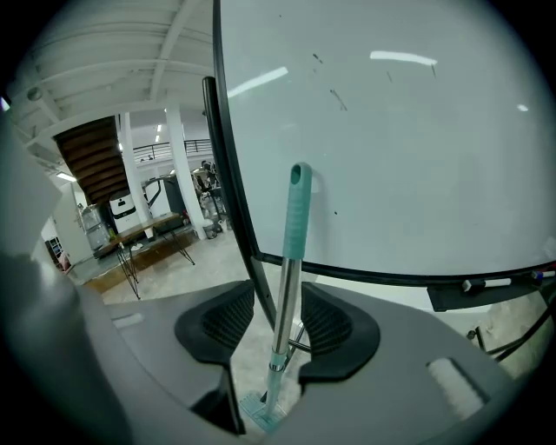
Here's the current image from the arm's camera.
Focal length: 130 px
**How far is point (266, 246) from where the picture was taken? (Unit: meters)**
0.208 meters

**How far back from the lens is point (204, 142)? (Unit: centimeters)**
670.3 centimeters

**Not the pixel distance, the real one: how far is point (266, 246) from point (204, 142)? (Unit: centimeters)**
910.4 centimeters

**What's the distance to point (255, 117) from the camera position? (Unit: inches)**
5.2 inches

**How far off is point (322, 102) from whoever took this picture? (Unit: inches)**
3.8 inches

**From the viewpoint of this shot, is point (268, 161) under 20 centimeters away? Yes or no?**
yes

